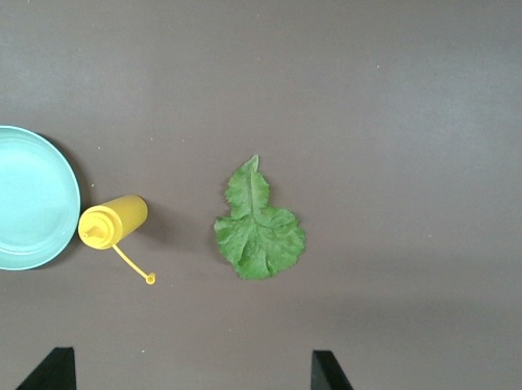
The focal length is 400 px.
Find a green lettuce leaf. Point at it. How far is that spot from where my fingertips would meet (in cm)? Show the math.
Where the fingertips would meet: at (197, 359), depth: about 16.4 cm
Green lettuce leaf: at (261, 239), depth: about 56.2 cm
Forward = object depth - fingertip depth = 56.2 - 16.4 = 39.8 cm
Right of the fingertips: about 6.3 cm
Down from the fingertips: about -2.2 cm
Total distance = sqrt(forward^2 + right^2 + down^2) = sqrt(39.8^2 + 6.3^2 + (-2.2)^2) = 40.4 cm
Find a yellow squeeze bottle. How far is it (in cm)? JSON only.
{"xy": [106, 222], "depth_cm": 41.9}
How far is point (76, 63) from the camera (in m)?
0.539
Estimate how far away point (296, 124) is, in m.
0.544
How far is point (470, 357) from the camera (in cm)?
59.1
